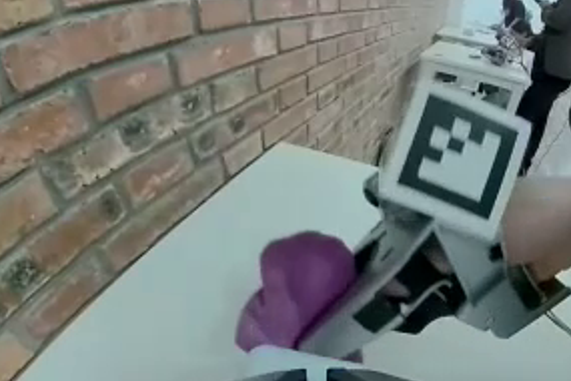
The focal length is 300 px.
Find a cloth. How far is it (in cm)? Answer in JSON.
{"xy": [299, 289], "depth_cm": 20.9}
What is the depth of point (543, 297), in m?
0.165
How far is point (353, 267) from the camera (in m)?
0.227
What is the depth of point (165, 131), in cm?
36.4
